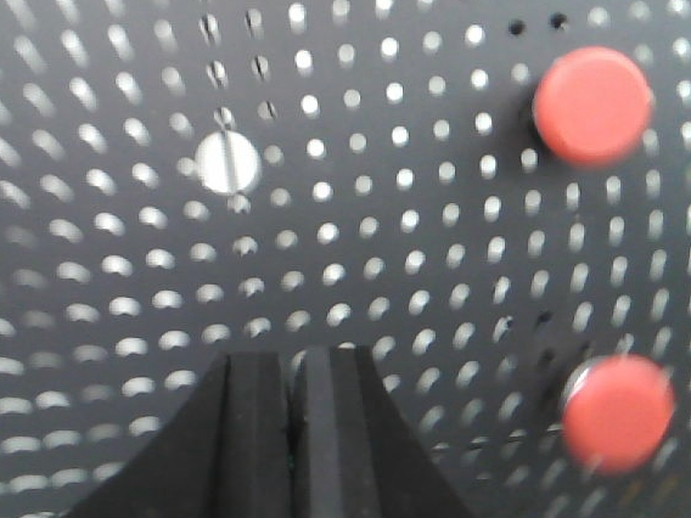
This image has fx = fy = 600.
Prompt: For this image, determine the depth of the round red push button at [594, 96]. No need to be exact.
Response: Looks like 20 cm.

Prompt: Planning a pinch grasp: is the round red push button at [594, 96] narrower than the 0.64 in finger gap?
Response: No

